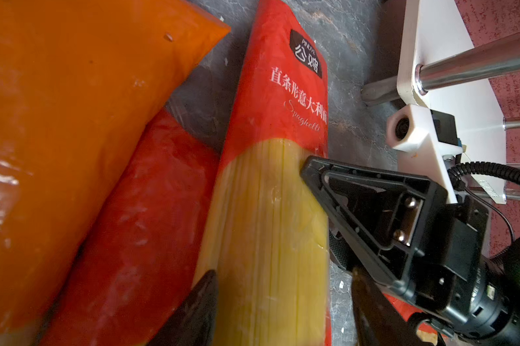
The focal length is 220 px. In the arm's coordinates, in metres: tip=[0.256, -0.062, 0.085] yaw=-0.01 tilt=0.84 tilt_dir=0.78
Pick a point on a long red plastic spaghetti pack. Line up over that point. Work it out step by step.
Long red plastic spaghetti pack: at (271, 96)
Where the gripper would land: (276, 279)
Error right in the picture ~ 0.014 m, after correcting for the viewing angle (in raw pixels, the point is left of the landing spot)
Error up in the picture ~ 0.086 m
Picture right, in the arm's axes = (cos(yaw), sin(yaw)) = (cos(-0.01), sin(-0.01)) = (1.000, -0.010)
Picture up, in the arm's axes = (-sin(yaw), cos(yaw)) = (0.010, 1.000)
Move = error right * picture right + error up * picture up = 0.014 * (1.000, -0.010) + 0.086 * (0.010, 1.000) = (0.015, 0.086) m
Goal = tip + move = (0.256, -0.062) + (0.015, 0.086) = (0.271, 0.024) m
Distance to move = sqrt(0.015**2 + 0.086**2) = 0.087 m
Lined up before moving (within 0.02 m)? 0.087 >= 0.02, so no
